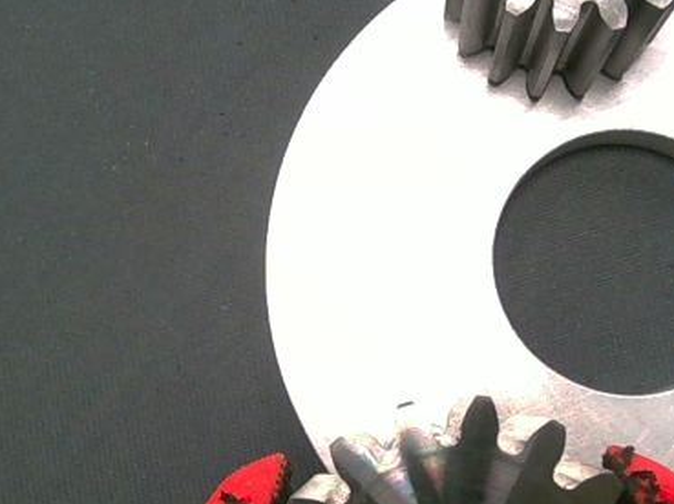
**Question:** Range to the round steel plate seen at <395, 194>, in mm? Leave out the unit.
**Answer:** 138

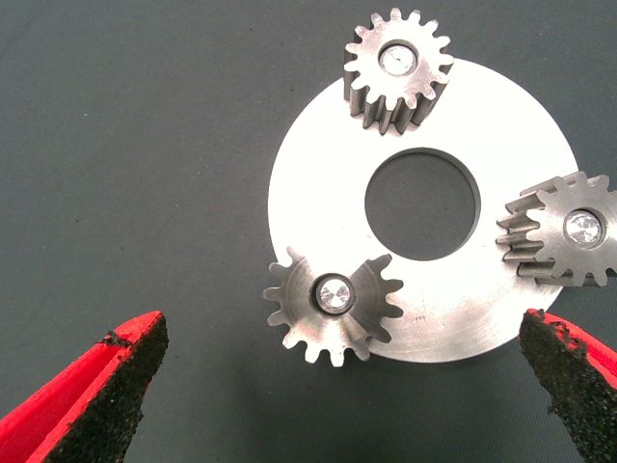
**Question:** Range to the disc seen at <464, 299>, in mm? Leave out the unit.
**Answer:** 160

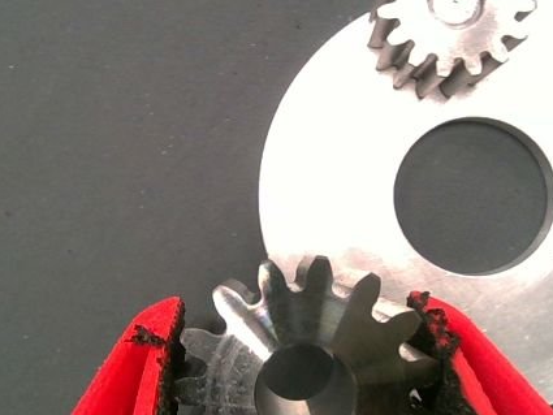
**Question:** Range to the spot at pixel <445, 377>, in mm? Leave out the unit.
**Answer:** 81

